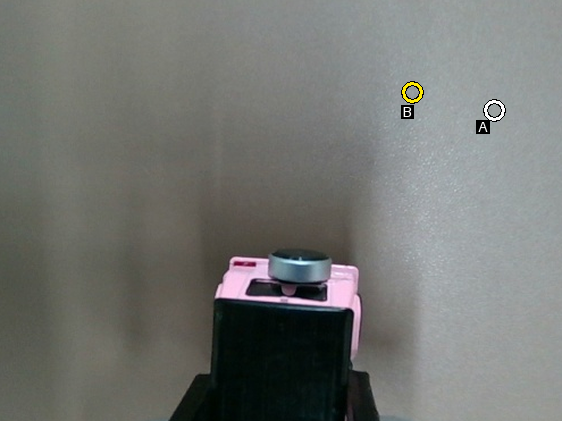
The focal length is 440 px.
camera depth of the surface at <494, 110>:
16.2 centimeters
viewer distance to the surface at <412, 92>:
16.5 centimeters
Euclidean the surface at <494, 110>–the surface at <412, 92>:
3.1 centimeters
